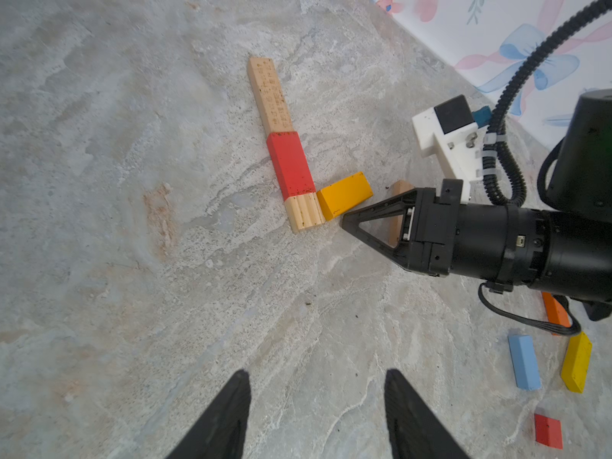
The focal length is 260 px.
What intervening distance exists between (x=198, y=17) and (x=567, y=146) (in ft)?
1.054

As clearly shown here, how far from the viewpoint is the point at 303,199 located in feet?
0.788

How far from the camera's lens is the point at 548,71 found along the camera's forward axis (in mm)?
443

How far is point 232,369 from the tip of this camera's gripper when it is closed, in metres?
0.128

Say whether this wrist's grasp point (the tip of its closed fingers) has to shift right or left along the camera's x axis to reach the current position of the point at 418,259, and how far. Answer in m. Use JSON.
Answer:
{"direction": "right", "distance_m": 0.080}

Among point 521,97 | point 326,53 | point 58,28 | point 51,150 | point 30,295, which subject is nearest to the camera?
point 30,295

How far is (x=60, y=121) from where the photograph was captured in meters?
0.193

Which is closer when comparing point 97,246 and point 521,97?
point 97,246

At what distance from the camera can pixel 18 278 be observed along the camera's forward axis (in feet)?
0.538

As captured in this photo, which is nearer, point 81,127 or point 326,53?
point 81,127

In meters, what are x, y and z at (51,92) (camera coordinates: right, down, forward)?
(-0.181, -0.092, 0.195)

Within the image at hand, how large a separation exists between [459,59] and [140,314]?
0.595m

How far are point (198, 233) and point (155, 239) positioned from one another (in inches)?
1.15

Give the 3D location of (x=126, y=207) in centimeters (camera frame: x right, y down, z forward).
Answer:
(-13.1, -1.5, 19.5)

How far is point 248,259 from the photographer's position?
0.221m

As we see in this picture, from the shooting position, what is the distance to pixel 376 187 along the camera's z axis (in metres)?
0.301

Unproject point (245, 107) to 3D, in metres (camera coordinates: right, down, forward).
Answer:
(-0.058, -0.111, 0.255)

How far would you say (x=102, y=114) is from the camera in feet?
0.670

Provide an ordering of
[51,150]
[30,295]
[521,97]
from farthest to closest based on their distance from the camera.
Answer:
[521,97]
[51,150]
[30,295]

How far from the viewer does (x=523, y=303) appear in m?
0.369

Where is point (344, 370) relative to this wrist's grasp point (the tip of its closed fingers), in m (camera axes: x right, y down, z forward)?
(0.030, 0.069, 0.137)

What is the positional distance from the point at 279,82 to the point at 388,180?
160 mm

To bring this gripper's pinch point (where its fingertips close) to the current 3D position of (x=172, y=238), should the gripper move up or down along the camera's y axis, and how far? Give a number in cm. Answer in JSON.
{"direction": "up", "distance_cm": 4.5}

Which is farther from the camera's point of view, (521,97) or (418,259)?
(521,97)

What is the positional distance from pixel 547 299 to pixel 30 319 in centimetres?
60.0

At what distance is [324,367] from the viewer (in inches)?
8.85

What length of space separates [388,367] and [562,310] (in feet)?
1.144
